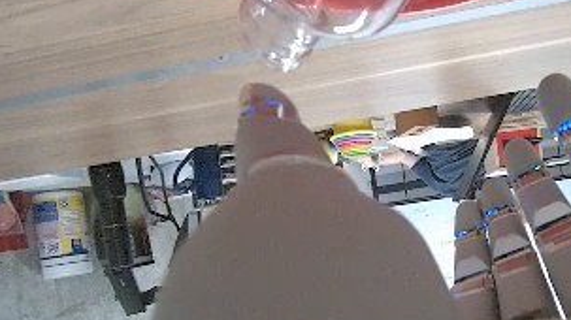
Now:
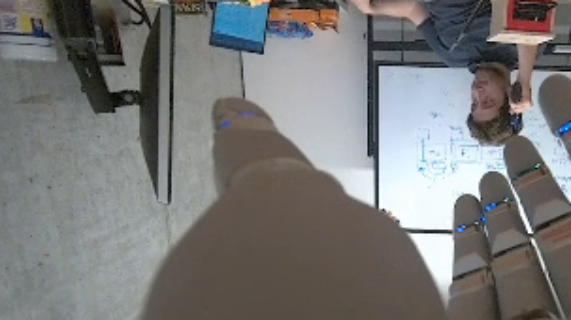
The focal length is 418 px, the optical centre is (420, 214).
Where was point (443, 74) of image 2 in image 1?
[447, 204]
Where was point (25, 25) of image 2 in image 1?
[66, 247]
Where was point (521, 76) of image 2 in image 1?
hidden
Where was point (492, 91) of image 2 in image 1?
hidden
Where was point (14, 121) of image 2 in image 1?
out of view
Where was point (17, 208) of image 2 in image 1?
out of view
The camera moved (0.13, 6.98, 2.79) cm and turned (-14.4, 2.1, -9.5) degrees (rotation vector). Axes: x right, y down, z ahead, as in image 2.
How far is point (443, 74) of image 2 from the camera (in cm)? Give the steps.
Match in image 1: (447, 204)
Lens distortion: small, but non-square pixels can throw off triangulation
Estimated depth: about 200.1 cm
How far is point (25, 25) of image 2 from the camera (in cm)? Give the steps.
Match in image 1: (66, 247)
Lens distortion: small, but non-square pixels can throw off triangulation
Estimated depth: about 99.4 cm
